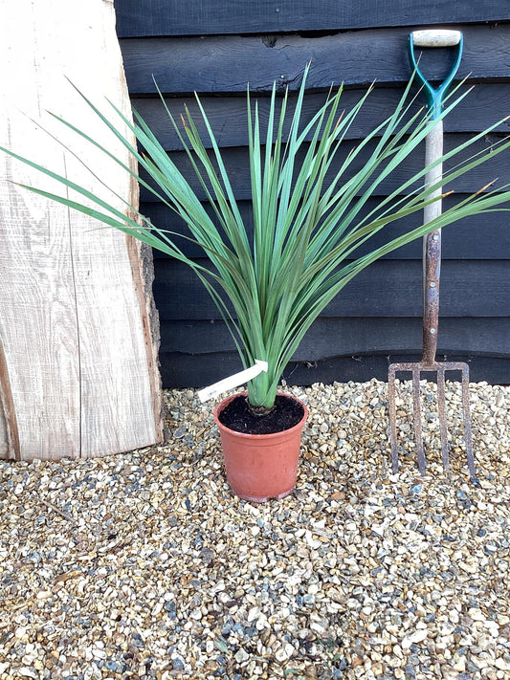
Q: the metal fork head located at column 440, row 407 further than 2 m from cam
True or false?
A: false
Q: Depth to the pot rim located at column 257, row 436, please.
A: 1.43 m
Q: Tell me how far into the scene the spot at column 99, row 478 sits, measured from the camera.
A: 1.61 m
